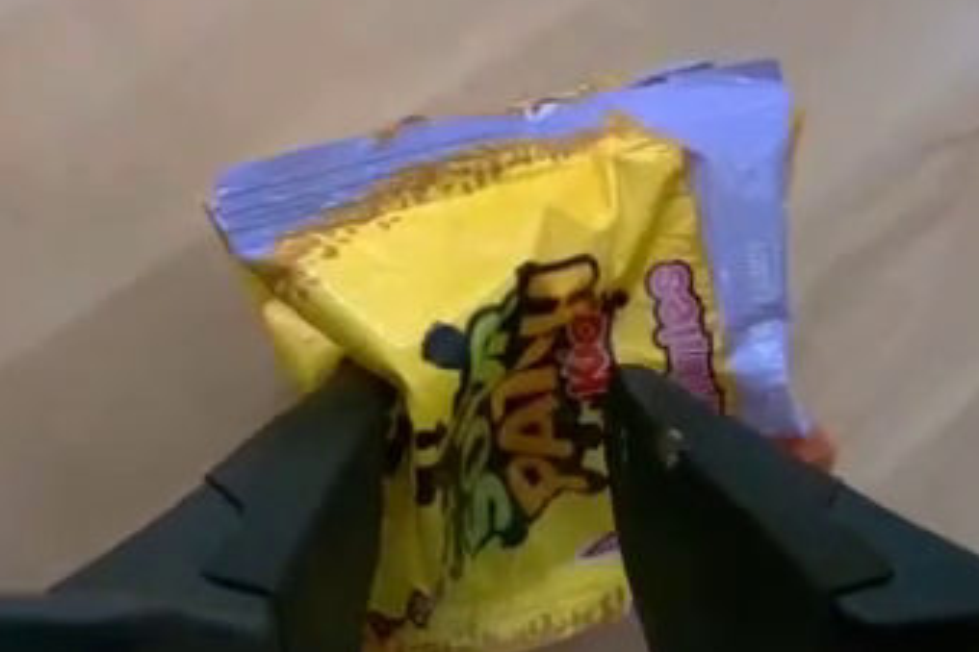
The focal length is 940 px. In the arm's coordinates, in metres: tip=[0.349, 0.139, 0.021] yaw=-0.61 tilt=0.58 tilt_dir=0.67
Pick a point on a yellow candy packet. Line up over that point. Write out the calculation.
Yellow candy packet: pixel (501, 304)
Where the gripper would land: (505, 413)
Error right in the image ≈ -0.005 m
Error up in the image ≈ 0.010 m
Image right, in the arm's axes = (cos(yaw), sin(yaw)) = (cos(-0.61), sin(-0.61)) = (0.820, -0.573)
Image up, in the arm's axes = (-sin(yaw), cos(yaw)) = (0.573, 0.820)
Move = error right × image right + error up × image up = -0.005 × (0.820, -0.573) + 0.010 × (0.573, 0.820) = (0.002, 0.011) m
Goal = tip + move = (0.349, 0.139) + (0.002, 0.011) = (0.351, 0.150) m
Distance to move = √(0.002² + 0.011²) = 0.011 m
Lined up before the move (within 0.02 m)? 0.011 < 0.02, so yes
